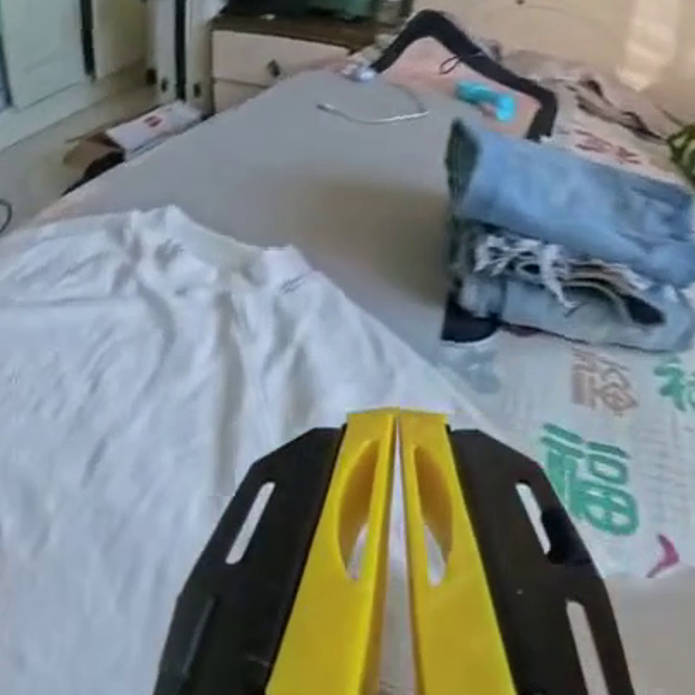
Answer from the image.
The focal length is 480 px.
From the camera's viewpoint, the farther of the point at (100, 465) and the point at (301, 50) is the point at (301, 50).
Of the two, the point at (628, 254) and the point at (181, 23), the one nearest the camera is the point at (628, 254).
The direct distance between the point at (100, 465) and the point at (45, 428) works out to 0.07 m.
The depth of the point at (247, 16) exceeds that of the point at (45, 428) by 1.45 m.
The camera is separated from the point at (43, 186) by 1.86 m.
